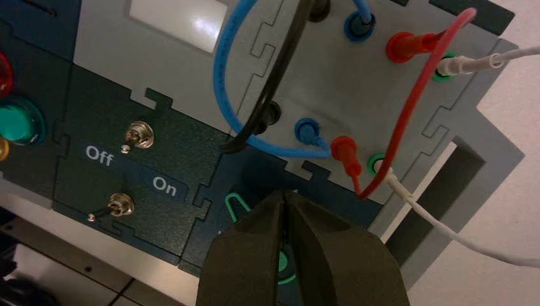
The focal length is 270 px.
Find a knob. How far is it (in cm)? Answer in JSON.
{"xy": [139, 134], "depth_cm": 15.8}
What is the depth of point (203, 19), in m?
0.138
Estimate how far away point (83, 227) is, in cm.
30.7
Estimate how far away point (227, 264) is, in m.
0.071
